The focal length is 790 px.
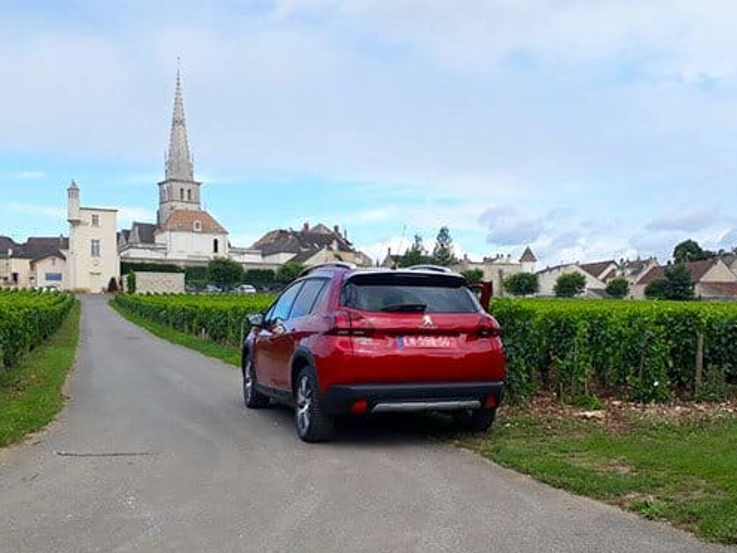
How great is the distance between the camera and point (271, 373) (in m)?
9.89

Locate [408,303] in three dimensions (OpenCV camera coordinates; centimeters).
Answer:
(41, 28, 811)

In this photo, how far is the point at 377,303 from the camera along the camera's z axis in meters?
8.09

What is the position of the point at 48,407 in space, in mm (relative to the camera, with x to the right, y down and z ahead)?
(-4303, 1762, 10532)

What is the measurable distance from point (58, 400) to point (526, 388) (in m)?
6.68

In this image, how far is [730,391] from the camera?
1145cm

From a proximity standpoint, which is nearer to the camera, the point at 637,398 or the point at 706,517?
the point at 706,517

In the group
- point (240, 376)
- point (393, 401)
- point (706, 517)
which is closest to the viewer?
point (706, 517)

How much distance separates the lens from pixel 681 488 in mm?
6161

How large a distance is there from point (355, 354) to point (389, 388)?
0.48 metres

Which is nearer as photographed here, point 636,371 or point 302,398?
point 302,398

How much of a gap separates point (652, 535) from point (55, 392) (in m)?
9.78

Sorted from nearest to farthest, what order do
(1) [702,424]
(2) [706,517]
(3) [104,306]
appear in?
(2) [706,517], (1) [702,424], (3) [104,306]

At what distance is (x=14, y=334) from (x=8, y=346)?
0.73 m

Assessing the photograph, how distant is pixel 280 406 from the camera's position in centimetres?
1125

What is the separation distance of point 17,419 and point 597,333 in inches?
305

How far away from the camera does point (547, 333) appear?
11158 millimetres

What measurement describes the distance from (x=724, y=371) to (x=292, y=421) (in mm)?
6345

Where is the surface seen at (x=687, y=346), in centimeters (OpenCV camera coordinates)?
(456, 100, 1136)

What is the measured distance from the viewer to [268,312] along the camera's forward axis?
34.8 feet

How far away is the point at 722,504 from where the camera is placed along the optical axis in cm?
561

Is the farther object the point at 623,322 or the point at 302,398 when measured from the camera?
the point at 623,322

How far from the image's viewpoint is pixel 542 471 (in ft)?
22.3
